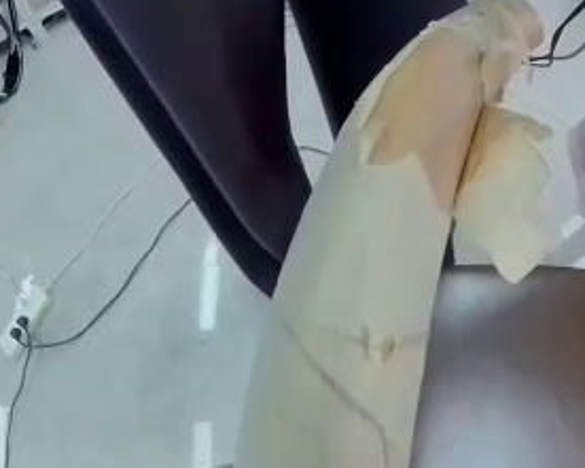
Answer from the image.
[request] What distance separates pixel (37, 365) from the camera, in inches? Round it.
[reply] 28in
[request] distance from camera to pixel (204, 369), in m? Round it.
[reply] 0.67m
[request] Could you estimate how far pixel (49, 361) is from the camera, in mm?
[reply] 722mm
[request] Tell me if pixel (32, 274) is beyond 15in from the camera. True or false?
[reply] true
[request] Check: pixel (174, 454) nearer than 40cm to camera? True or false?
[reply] false
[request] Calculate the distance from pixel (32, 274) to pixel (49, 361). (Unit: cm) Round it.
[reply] 29cm
